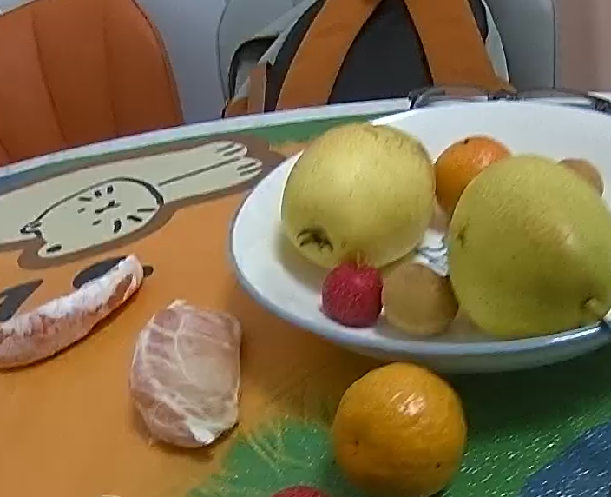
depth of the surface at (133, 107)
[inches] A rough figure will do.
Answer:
Looks like 42 inches.
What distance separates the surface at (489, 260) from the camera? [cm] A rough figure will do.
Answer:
Approximately 20 centimeters.
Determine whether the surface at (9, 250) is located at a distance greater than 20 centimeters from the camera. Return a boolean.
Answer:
True
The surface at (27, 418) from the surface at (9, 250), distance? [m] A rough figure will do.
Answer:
I get 0.20 meters.
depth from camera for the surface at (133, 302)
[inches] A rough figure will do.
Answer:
I'd say 13 inches.
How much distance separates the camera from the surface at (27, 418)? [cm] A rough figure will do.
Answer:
Its depth is about 26 centimeters.
